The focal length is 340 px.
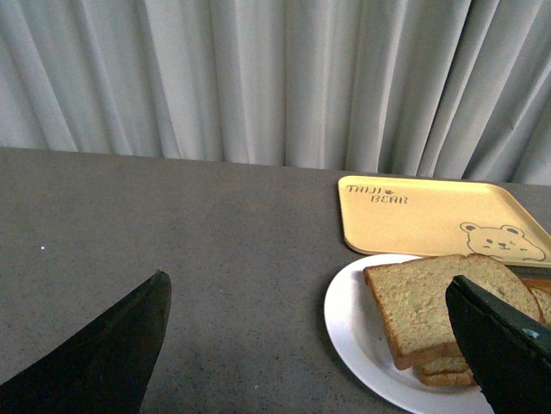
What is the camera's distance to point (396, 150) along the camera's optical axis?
2.290ft

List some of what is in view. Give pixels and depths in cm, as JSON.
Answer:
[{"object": "plate", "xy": [349, 320], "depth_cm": 36.0}]

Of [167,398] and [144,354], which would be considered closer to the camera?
[144,354]

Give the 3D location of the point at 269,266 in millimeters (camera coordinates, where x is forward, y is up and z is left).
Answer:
(458, -73, 7)

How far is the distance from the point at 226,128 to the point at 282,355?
1.576ft

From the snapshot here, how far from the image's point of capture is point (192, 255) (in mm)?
478

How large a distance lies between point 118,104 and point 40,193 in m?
0.225

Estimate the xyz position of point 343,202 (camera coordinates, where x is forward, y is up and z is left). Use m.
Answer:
(0.600, 0.017, -0.118)

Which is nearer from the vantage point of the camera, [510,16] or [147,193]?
[510,16]

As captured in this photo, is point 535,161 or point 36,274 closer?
point 36,274

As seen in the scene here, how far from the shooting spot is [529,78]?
567 millimetres

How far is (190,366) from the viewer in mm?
328

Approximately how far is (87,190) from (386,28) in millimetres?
599

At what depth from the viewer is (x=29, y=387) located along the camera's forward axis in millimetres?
59

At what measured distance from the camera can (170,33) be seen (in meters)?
0.595

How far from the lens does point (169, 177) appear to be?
69.8 cm

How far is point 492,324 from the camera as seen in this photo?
0.081 m

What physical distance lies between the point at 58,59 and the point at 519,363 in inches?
32.55
